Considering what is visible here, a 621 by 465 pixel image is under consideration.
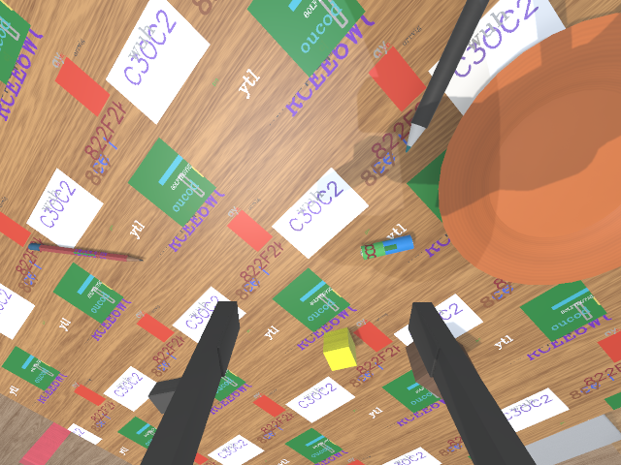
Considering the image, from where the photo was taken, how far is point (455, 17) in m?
0.213

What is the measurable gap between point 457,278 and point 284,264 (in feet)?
0.606

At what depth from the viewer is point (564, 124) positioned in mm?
232

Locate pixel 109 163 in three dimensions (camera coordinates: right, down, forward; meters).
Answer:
(-0.197, -0.068, 0.278)

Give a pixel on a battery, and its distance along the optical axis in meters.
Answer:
(387, 247), 0.278 meters

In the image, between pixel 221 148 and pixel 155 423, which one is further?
pixel 155 423

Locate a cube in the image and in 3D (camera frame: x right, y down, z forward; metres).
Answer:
[340, 349], at (0.033, 0.129, 0.314)

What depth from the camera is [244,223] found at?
0.294 m

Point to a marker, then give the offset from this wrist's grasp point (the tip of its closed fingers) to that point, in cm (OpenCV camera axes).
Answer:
(446, 67), offset (9.5, -17.1, 5.4)

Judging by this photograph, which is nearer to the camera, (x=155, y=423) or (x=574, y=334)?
(x=574, y=334)

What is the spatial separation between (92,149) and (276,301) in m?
0.241

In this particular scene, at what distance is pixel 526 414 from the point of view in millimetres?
376

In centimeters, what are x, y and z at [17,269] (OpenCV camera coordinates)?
(-35.0, 4.5, 34.0)

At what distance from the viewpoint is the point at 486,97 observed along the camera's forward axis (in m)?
0.219

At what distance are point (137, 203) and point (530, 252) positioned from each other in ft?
1.294

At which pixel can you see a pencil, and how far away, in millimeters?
(82, 253), 314 millimeters

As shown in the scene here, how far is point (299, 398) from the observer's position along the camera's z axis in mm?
396

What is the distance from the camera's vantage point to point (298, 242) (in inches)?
11.73

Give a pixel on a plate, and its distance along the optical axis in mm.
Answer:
(541,163), 245 mm

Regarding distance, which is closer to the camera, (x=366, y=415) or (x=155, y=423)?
(x=366, y=415)

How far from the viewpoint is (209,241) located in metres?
0.305

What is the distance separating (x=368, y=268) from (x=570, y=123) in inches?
8.27
